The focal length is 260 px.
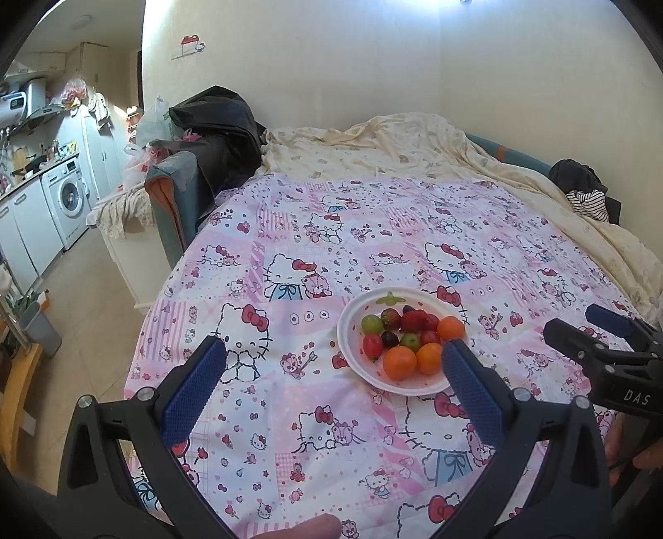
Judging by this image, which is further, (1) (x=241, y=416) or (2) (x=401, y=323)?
(2) (x=401, y=323)

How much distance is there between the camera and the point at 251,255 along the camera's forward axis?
45.2 centimetres

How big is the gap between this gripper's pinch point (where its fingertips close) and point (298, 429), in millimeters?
176

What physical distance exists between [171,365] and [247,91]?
155.0cm

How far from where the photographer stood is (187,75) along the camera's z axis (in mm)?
1034

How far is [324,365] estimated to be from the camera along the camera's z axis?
1.028 ft

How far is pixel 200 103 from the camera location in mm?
927

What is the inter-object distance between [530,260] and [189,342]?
0.727 m

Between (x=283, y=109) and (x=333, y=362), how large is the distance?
5.046 feet

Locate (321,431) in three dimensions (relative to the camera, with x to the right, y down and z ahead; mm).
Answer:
(-13, 178, 233)

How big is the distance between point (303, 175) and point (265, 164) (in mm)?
186

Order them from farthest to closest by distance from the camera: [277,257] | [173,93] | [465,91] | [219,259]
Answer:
[465,91]
[173,93]
[277,257]
[219,259]

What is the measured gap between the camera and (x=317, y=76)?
4.133ft

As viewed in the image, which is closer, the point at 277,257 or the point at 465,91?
the point at 277,257

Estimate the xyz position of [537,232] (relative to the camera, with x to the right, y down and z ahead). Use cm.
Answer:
(66.3, -11.0, 63.1)

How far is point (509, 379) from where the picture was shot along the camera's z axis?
0.271 metres

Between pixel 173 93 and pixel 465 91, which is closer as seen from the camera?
pixel 173 93

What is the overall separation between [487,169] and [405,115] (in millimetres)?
682

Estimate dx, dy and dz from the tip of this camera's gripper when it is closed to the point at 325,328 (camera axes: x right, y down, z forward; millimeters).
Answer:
(-11, 53, 226)

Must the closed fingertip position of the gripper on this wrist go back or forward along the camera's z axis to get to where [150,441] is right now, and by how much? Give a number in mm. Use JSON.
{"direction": "back", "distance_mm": 87}

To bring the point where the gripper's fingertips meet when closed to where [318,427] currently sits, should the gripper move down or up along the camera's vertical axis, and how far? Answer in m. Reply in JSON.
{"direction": "down", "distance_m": 0.139}

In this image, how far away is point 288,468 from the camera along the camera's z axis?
7.69 inches

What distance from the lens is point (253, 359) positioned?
1.023 ft

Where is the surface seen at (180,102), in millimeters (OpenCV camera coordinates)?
(-942, -1007, 1121)

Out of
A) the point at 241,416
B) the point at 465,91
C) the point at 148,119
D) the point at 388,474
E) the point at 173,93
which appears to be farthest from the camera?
the point at 465,91

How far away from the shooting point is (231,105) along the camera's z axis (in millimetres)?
1004

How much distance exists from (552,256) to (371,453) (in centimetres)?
66.5
